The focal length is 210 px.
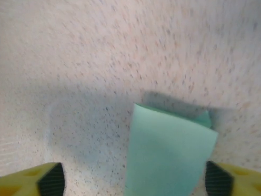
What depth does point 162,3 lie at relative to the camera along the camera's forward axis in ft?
0.678

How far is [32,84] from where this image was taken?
430mm

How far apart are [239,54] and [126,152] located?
159mm

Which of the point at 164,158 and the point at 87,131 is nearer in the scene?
the point at 164,158

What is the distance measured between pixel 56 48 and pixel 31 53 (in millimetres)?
110

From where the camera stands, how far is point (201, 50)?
0.180 meters

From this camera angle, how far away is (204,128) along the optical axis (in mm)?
174

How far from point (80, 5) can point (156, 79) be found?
181 mm

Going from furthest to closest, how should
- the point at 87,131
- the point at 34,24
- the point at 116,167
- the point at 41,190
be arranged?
the point at 34,24 → the point at 87,131 → the point at 116,167 → the point at 41,190

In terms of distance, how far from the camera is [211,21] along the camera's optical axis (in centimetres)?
17.3

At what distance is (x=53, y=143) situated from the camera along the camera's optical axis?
37.2 cm

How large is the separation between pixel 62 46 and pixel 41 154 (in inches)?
8.53

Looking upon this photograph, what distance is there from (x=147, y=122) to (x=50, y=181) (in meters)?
0.140

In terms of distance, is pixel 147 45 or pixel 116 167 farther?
pixel 116 167

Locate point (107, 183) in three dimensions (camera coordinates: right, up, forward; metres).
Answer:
(-0.031, -0.112, 0.273)

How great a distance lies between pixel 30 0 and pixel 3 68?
0.234m

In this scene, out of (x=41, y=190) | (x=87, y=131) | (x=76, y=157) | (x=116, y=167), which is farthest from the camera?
(x=76, y=157)

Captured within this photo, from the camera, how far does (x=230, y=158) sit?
0.166 m

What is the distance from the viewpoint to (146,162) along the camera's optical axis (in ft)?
0.722

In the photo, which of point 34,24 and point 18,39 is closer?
point 34,24

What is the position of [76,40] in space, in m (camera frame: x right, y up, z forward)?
(-0.081, 0.088, 0.312)

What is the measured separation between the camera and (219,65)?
17.0 cm

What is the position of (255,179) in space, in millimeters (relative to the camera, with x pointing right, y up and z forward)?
(44, -29, 72)
